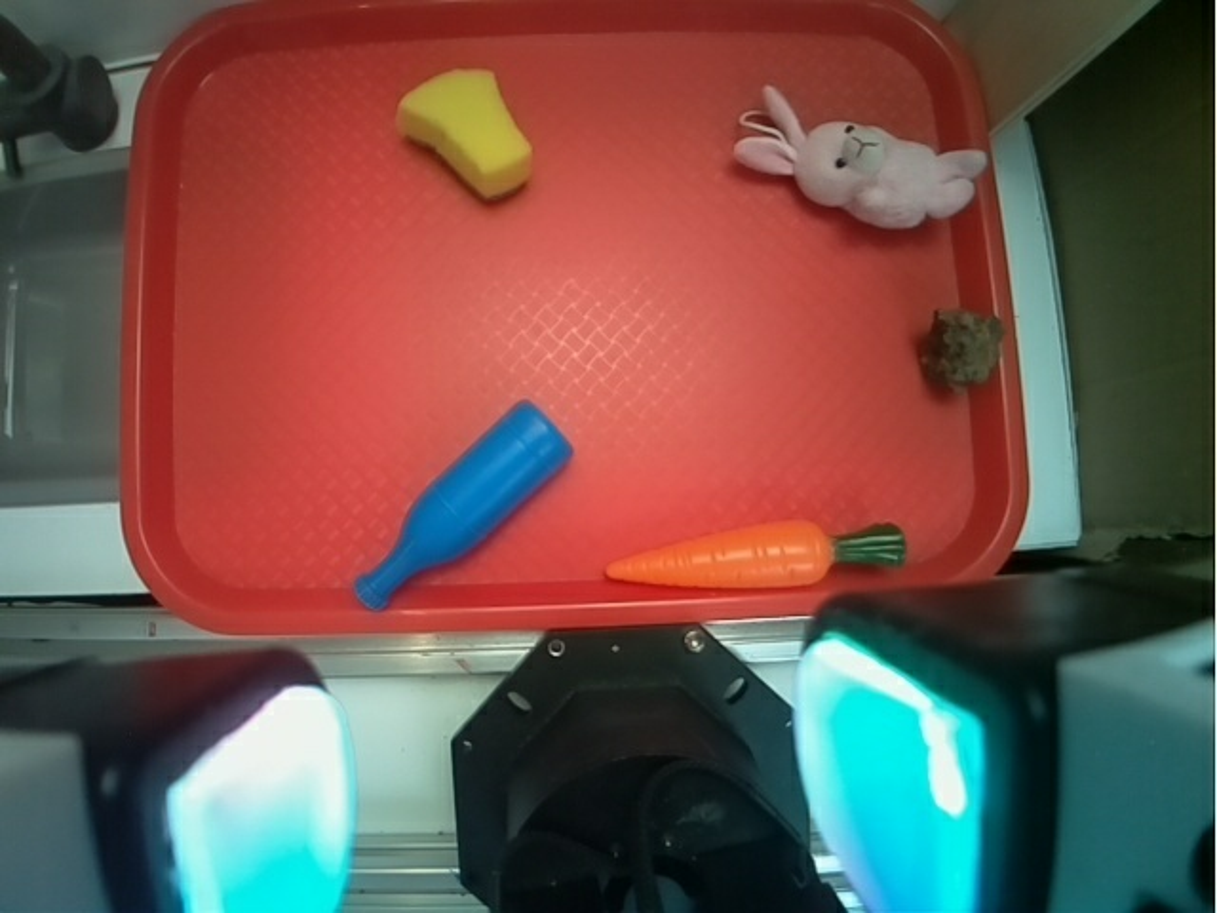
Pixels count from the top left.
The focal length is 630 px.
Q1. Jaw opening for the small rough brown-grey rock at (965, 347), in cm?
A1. 3.5 cm

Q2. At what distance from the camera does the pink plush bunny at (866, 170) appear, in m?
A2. 0.276 m

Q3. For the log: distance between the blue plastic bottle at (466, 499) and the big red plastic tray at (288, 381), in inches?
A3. 4.3 in

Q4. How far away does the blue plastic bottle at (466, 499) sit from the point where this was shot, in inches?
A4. 10.3 in

